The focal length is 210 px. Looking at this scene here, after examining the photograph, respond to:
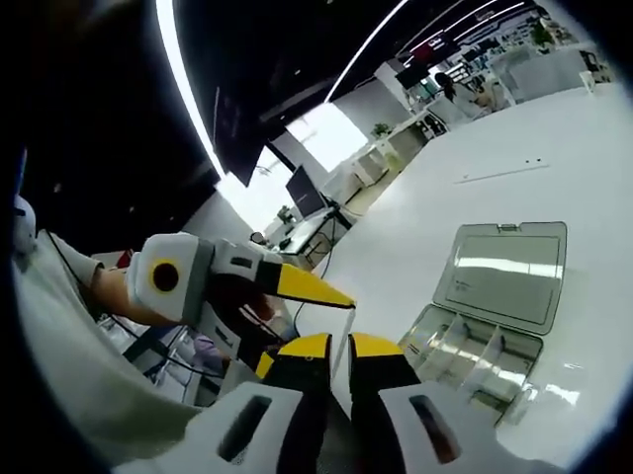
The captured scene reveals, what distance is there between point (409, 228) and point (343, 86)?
539.4 cm

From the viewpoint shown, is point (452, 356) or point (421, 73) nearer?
point (452, 356)

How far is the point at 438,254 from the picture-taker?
0.37 metres

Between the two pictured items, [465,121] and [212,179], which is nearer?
[465,121]

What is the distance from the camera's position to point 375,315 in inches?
14.66

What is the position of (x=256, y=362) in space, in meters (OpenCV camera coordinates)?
(-0.052, 0.083, 0.117)

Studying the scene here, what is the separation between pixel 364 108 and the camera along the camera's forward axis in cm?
453.4

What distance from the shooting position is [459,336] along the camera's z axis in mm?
194

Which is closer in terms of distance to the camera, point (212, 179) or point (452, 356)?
point (452, 356)

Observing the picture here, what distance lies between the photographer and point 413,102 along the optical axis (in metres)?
3.17

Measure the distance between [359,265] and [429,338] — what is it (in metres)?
0.35

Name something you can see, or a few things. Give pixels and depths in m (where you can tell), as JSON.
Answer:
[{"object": "white table", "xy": [495, 168], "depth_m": 0.394}, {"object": "clear plastic compartment box", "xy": [473, 348]}]

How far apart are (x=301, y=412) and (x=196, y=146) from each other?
3.76 metres

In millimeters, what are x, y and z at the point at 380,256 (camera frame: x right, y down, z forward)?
(123, 42, 535)

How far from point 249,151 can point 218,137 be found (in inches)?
12.45

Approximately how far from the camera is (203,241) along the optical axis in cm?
15.0

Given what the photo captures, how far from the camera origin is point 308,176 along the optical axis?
0.88 m

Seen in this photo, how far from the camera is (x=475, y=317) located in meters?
0.17
